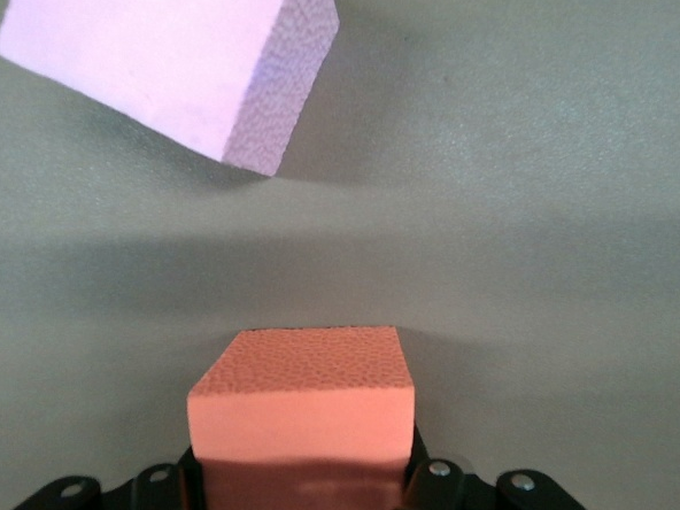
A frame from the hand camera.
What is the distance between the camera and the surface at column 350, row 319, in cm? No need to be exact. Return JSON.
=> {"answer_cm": 17}
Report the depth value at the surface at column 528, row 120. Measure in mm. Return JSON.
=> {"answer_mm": 159}
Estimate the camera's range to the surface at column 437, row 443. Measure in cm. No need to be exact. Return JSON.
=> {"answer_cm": 17}
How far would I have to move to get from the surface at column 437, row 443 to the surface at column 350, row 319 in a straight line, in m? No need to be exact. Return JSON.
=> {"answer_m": 0.06}
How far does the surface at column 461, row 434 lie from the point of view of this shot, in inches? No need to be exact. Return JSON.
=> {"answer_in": 7}
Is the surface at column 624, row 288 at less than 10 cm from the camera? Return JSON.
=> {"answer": false}
